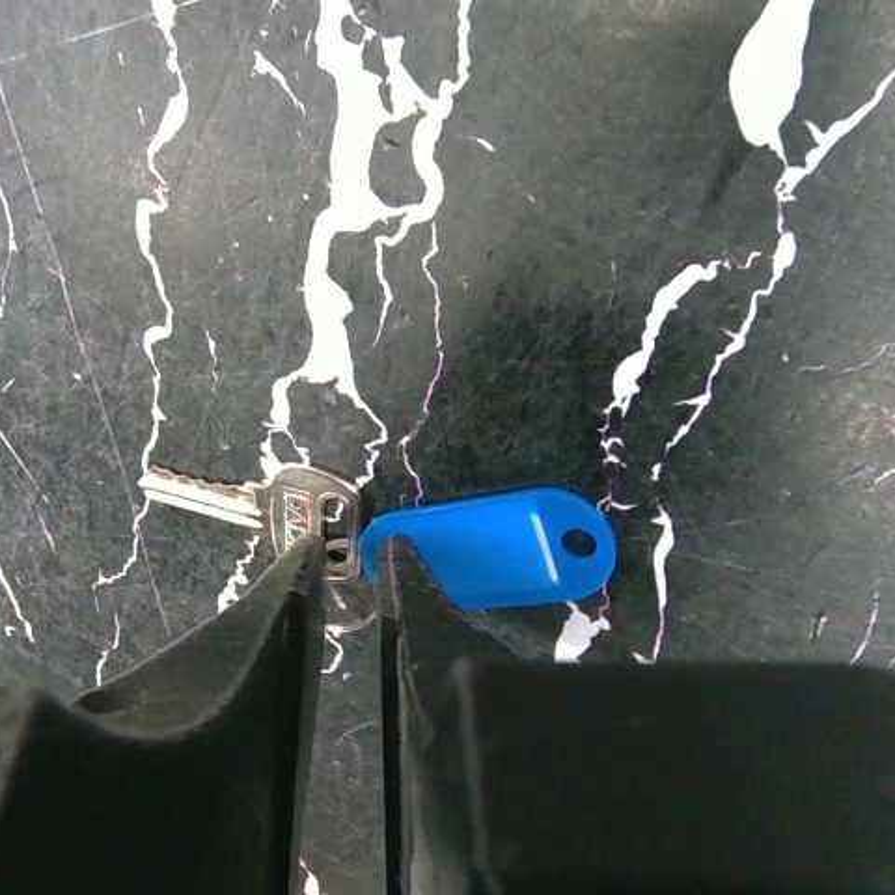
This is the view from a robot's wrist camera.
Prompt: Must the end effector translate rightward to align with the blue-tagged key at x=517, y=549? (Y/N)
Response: Y.

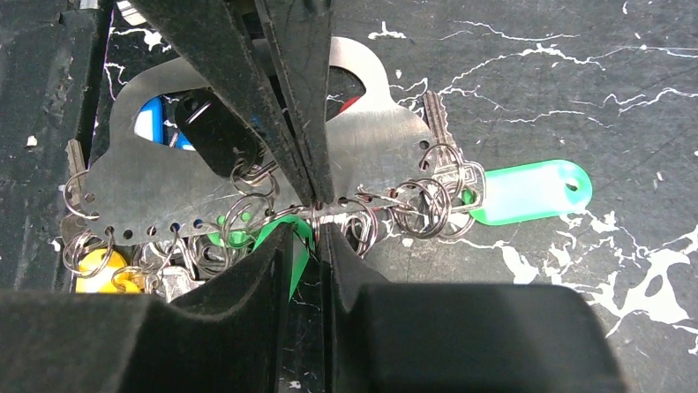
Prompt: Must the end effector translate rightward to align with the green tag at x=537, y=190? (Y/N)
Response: Y.

